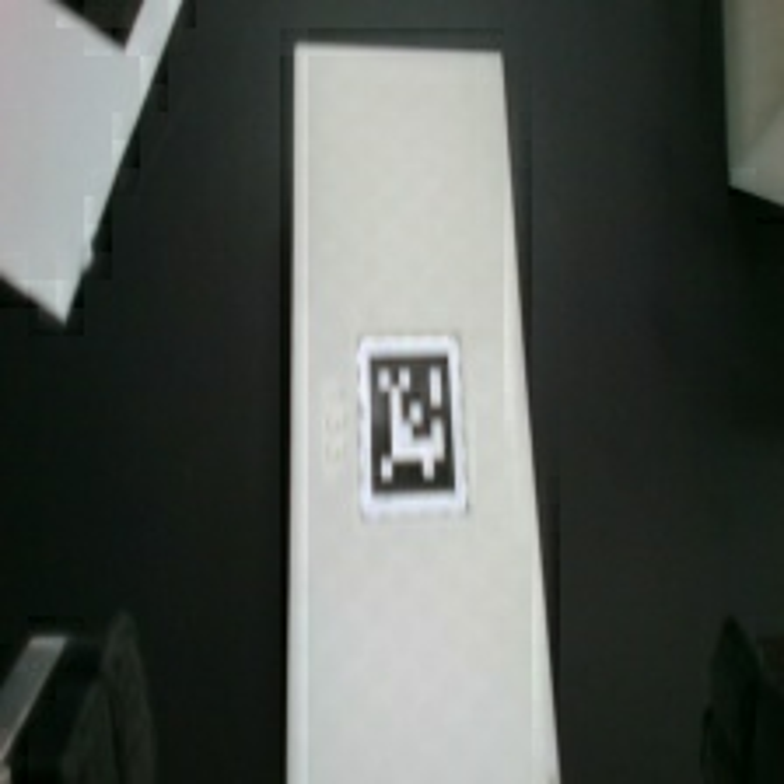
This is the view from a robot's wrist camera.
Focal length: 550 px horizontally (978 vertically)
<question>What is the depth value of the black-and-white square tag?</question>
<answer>13.0 centimetres.</answer>
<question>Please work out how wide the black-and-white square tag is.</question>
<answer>Approximately 2.4 centimetres.</answer>
